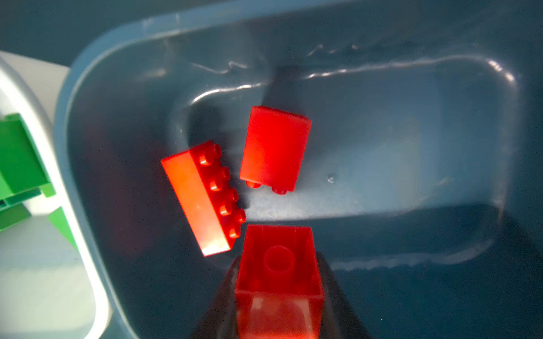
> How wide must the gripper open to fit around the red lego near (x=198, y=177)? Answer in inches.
Best guess: 1.3 inches.
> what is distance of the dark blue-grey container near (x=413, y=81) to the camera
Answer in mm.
Roughly 115 millimetres from the viewpoint.
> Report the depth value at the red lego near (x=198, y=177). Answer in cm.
It's about 10.8 centimetres away.
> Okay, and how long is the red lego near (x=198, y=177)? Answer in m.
Roughly 0.063 metres.
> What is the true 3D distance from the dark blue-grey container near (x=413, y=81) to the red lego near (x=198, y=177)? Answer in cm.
Somewhere around 13.8 centimetres.
